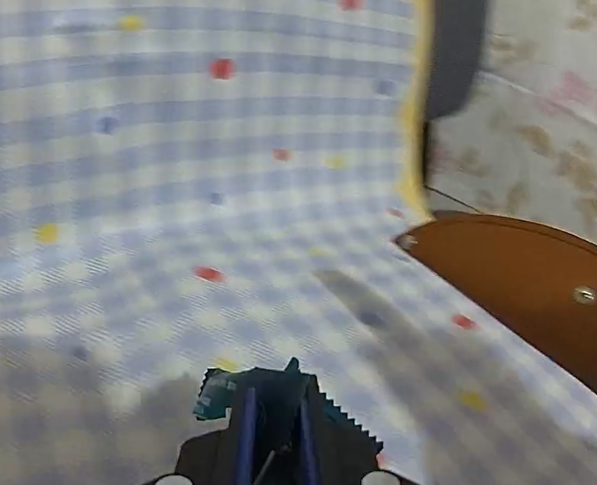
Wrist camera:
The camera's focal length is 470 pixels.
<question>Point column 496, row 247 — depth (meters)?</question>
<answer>0.199 m</answer>
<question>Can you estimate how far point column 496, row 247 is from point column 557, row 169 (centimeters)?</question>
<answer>43.5 cm</answer>
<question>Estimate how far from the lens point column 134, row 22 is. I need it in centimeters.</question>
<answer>25.6 cm</answer>
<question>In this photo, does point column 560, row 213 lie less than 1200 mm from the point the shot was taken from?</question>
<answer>Yes</answer>
